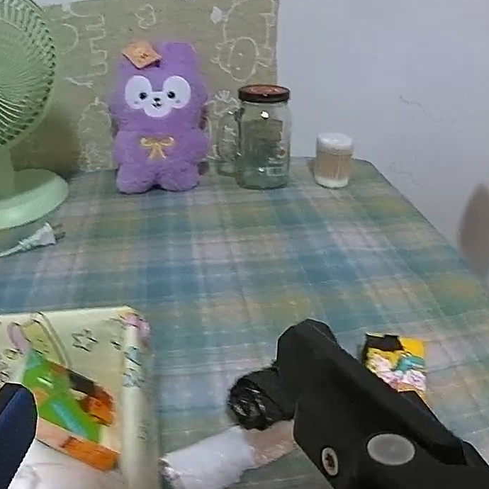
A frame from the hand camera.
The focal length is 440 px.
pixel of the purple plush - (159, 125)
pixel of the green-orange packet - (67, 408)
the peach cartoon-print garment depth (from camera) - No peach cartoon-print garment in this image.
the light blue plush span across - Not in this picture.
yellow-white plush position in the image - Can't see any yellow-white plush.
